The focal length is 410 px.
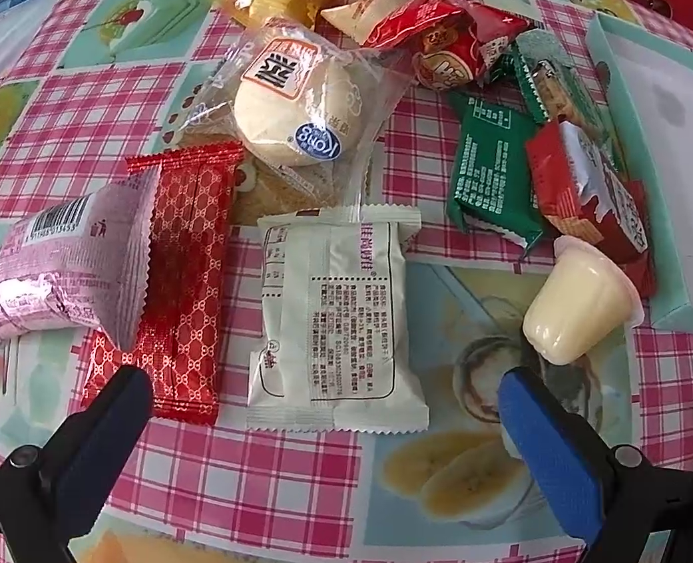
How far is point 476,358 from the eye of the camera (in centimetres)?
15.5

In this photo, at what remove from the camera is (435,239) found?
174 millimetres

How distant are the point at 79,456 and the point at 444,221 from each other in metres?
0.162

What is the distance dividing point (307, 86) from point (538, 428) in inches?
5.66

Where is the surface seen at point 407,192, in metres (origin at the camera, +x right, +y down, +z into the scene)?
(0.028, -0.040, 0.183)

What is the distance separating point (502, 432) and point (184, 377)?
0.400ft

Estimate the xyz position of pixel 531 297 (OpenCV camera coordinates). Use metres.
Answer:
(0.080, 0.008, 0.165)

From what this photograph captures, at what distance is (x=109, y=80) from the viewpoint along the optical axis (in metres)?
0.214

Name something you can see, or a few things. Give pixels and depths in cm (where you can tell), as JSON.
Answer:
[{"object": "clear-wrapped bun", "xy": [299, 108]}, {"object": "yellow jelly cup", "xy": [578, 308], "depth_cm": 13.2}, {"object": "red packet", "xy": [176, 275], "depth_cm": 15.4}, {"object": "pink packet", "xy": [72, 268], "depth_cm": 11.4}, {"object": "white packet", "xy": [333, 321], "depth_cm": 14.2}]

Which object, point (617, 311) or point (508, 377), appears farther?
point (617, 311)

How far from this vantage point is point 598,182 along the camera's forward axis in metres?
0.134

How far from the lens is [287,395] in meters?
0.142

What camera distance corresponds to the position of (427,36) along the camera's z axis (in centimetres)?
15.5

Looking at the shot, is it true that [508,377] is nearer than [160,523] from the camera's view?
Yes

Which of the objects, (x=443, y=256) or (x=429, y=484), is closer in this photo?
(x=429, y=484)

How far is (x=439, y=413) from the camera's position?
0.146m

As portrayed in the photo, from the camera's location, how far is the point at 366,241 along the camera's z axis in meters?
0.151

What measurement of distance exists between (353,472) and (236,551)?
0.177ft
